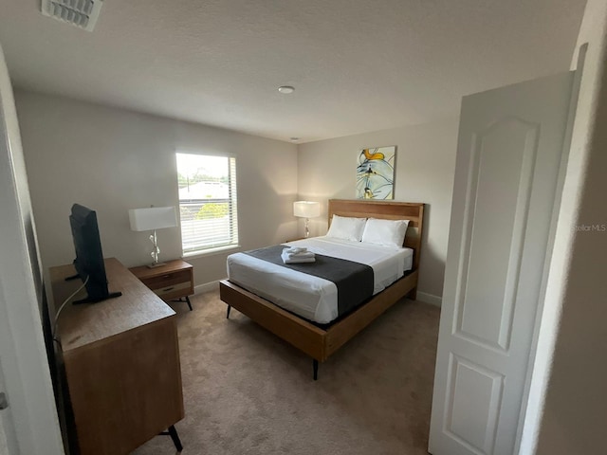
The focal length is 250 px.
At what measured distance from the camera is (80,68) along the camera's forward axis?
1.78 m

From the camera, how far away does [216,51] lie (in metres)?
1.54

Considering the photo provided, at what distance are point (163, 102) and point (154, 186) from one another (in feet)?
3.37

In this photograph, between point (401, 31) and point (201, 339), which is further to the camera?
point (201, 339)

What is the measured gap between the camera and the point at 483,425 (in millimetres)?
1238

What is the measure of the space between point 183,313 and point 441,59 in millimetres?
3492

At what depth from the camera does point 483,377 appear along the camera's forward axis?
3.98 feet

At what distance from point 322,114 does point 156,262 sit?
8.76 feet

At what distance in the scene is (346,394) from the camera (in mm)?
1858

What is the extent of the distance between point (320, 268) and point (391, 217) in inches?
65.0

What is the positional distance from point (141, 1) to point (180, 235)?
2.67 meters

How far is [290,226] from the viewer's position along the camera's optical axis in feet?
15.7

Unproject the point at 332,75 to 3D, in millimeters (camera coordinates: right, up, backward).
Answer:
(216, 1137, -1846)

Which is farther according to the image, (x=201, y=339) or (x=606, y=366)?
(x=201, y=339)

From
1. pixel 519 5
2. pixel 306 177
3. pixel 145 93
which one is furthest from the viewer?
pixel 306 177

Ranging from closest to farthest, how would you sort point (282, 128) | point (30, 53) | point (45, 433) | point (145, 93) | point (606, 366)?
point (606, 366), point (45, 433), point (30, 53), point (145, 93), point (282, 128)

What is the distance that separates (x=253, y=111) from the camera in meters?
2.71

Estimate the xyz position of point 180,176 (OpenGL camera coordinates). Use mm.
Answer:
(-1640, 678, -3299)

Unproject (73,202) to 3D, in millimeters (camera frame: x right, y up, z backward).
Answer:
(-2350, 257, -2523)

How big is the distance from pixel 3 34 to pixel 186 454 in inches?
101

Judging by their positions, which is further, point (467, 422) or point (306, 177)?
point (306, 177)

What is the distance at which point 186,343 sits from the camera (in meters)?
2.45

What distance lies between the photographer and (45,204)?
7.82ft
